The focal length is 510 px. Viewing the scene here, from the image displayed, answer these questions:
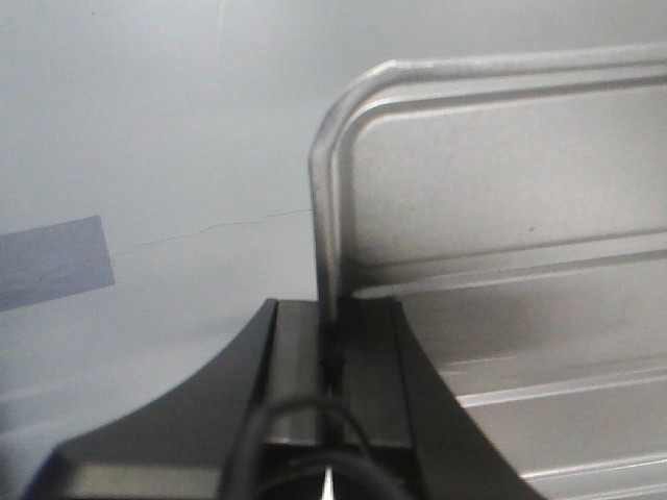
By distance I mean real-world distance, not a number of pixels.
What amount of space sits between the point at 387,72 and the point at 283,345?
0.200 feet

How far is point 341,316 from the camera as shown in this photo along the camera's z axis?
10.8 centimetres

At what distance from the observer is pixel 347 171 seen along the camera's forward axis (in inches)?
4.43

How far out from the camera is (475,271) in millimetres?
130

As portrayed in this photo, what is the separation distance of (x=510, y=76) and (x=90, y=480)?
4.16 inches

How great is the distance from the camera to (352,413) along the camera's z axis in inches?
2.98

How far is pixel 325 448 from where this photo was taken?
2.90 inches

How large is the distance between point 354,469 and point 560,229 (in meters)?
0.089

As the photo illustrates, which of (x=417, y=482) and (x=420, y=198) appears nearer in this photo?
(x=417, y=482)

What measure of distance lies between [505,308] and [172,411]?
9.5 centimetres

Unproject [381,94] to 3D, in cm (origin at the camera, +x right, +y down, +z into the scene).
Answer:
(1.3, -2.8, 10.8)

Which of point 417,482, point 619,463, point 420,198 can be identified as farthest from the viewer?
point 619,463

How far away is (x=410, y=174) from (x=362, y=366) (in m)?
0.047

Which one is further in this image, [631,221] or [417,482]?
[631,221]

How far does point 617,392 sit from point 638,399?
1.1cm

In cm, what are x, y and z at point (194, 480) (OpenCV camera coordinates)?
(-1.3, 2.6, 5.3)

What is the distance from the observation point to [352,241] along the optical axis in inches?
4.60

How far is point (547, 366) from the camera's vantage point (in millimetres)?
145

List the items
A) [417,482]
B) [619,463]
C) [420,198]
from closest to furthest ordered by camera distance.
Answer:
1. [417,482]
2. [420,198]
3. [619,463]

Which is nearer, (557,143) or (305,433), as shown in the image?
(305,433)

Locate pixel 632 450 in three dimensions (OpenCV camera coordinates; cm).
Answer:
(10.5, 7.6, 17.5)

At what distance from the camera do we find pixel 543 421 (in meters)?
0.157

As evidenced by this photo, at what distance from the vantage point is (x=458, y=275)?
12.9cm
